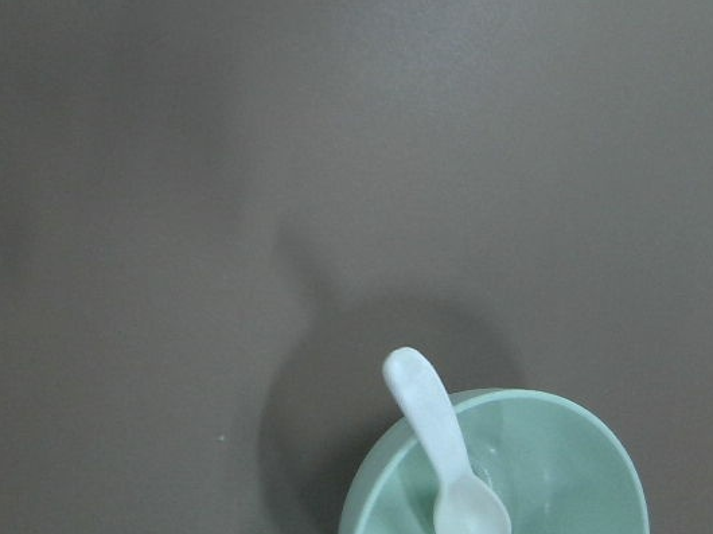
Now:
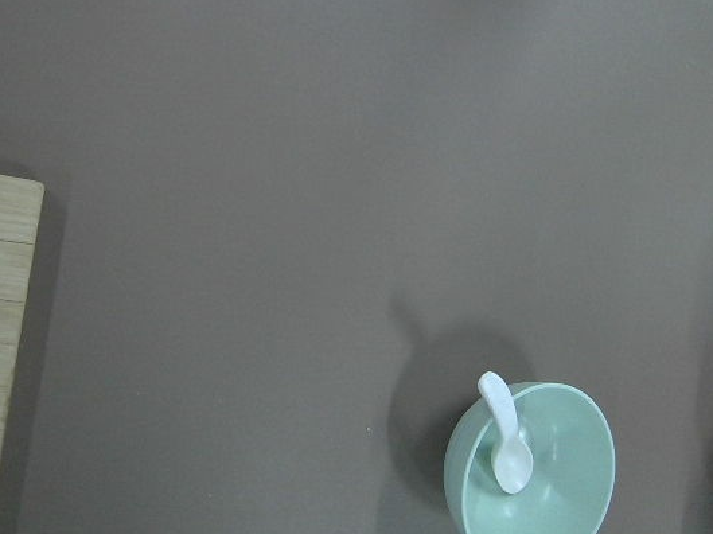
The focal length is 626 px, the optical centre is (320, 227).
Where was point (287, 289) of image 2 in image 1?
[94, 190]
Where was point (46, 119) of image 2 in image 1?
out of view
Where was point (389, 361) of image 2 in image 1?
[270, 330]
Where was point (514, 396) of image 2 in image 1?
[460, 401]
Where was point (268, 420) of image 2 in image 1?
[39, 400]
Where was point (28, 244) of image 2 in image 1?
out of view
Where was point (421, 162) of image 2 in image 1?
[350, 24]
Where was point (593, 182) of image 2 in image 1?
[639, 100]
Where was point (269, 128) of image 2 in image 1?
out of view
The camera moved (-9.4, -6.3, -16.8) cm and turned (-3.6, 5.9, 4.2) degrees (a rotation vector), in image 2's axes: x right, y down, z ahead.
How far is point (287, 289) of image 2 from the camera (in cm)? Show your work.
In image 1: (94, 190)
Lens distortion: small
With the camera's turn undone = (94, 190) rotated by (3.6, -5.9, -4.2) degrees = (13, 168)
Parallax in x = 13 - 287 = -274 px
Pixels from centre = 13 - 320 = -307 px
Depth = (focal length * move right - pixels from centre * move ahead) / parallax = (626 * (-9.4) - (-307) * (-16.8)) / (-274) = (-5884.4 - 5157.6) / (-274) = -11042 / (-274) = 40.3 cm
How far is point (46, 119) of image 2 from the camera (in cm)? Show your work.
In image 1: out of view, so can't triangulate
Depth by eye ≈ 34.6 cm
